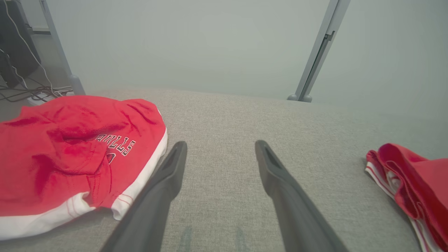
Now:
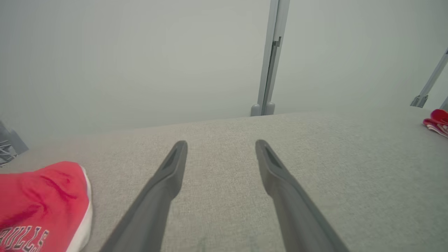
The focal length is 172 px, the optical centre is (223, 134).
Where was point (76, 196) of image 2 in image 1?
[156, 123]
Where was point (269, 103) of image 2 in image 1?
[307, 96]
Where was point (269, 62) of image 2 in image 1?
[316, 55]
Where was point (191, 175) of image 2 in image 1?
[240, 130]
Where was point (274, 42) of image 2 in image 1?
[326, 35]
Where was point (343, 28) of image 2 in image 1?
[401, 33]
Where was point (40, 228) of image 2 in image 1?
[128, 138]
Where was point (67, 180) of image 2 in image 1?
[147, 111]
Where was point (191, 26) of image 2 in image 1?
[250, 7]
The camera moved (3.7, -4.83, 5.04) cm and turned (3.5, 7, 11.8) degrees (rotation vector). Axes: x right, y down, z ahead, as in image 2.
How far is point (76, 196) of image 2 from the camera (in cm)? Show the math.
In image 1: (156, 123)
Lens distortion: too large to triangulate
Depth by eye ≈ 18.6 cm
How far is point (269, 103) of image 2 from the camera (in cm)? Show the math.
In image 1: (307, 96)
Lens distortion: small
Without the rotation = (307, 96) rotated by (-3.5, -7, -11.8) degrees = (274, 95)
Disparity in y = 95 − 103 = -8 px, too small to triangulate
Depth by eye ≈ 77.5 cm
